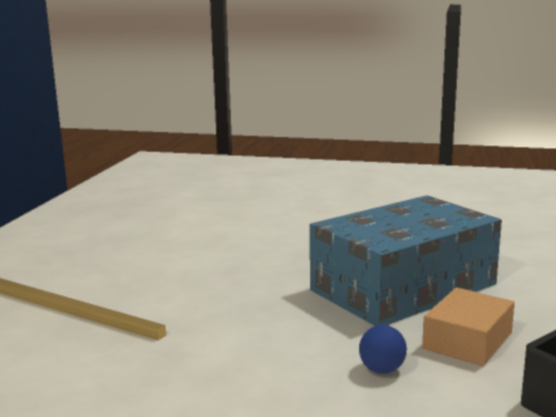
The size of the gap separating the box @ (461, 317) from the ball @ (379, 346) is 33 millimetres.
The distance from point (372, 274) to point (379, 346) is 102 millimetres.
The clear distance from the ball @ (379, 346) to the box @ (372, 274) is 56 millimetres.
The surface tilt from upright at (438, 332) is 0 deg.
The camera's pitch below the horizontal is 18 deg.
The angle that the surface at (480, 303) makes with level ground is 0 deg.
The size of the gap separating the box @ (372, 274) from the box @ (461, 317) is 27 millimetres.
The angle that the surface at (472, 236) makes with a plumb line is 0 deg.
